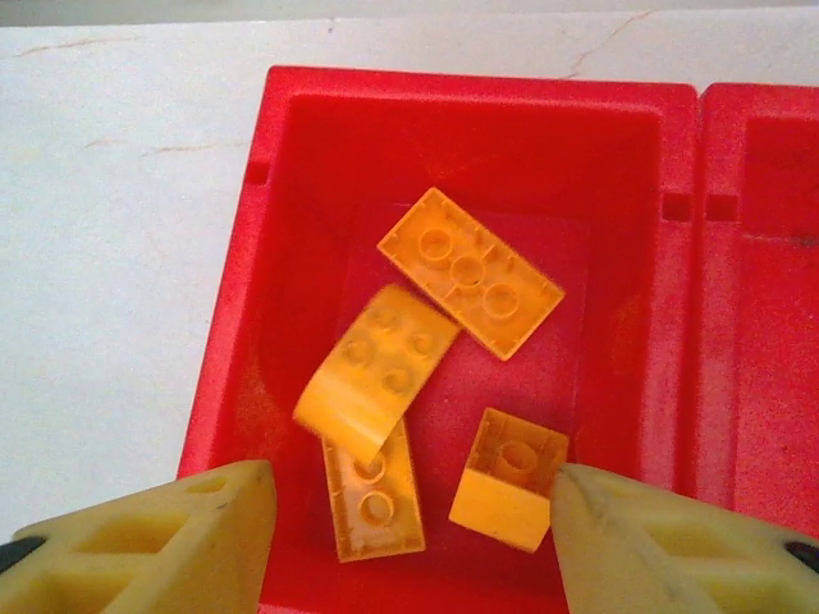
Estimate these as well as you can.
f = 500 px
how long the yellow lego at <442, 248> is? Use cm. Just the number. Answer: 6.3
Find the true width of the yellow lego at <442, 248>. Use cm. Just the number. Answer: 3.1
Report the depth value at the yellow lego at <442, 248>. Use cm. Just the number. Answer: 18.3
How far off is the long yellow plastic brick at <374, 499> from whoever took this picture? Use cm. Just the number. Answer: 17.3
